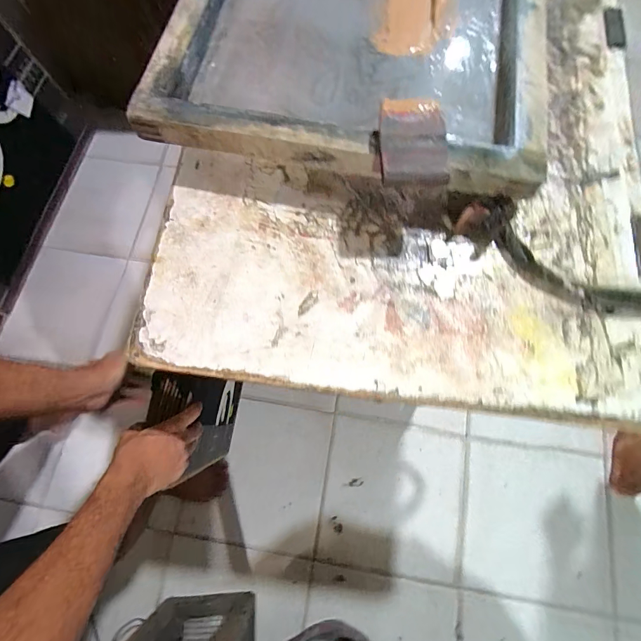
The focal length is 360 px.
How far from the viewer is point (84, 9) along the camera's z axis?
119.6cm

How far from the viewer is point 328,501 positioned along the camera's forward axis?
3.419 ft

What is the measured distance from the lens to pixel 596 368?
39.3 centimetres

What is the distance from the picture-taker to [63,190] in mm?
1312

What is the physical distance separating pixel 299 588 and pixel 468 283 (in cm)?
97.1

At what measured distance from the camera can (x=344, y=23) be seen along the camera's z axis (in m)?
0.51

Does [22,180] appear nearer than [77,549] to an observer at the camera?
No

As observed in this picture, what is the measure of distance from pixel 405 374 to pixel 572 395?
17.8cm

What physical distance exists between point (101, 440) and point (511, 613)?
1259 mm

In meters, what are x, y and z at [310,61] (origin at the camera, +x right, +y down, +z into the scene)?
(-0.014, -0.347, 0.478)

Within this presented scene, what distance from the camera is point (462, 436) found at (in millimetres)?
1069

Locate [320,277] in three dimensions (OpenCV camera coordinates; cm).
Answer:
(0.0, -5.2, 42.4)

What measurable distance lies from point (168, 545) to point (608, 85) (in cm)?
138.3

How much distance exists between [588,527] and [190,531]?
1132 mm

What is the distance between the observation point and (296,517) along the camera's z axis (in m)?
1.04

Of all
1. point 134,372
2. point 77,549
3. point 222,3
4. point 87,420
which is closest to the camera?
point 77,549

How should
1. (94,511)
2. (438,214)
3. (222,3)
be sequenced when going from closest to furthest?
1. (94,511)
2. (438,214)
3. (222,3)

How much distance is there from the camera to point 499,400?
382mm

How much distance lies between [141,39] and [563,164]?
1.48m

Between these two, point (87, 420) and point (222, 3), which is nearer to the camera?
point (222, 3)

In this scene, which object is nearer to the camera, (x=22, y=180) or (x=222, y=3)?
(x=222, y=3)

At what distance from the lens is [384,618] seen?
961mm

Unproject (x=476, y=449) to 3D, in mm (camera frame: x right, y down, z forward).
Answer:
(463, 384, 1062)
